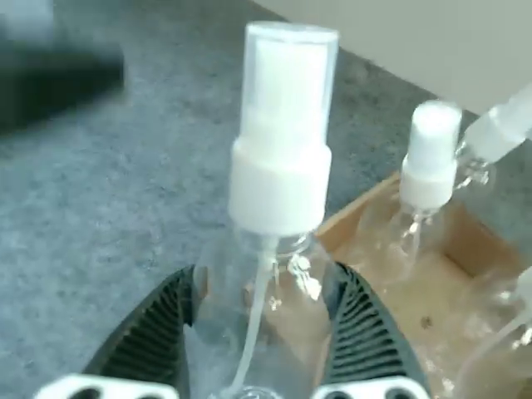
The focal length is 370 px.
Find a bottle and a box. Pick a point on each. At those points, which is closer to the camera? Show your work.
Bottle: at (499, 130), depth ≈ 18.3 cm
Box: at (474, 251), depth ≈ 26.5 cm
Depths: 18.3 < 26.5
Answer: bottle
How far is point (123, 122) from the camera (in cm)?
33.7
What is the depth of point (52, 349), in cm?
21.7
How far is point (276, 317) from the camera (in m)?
0.102
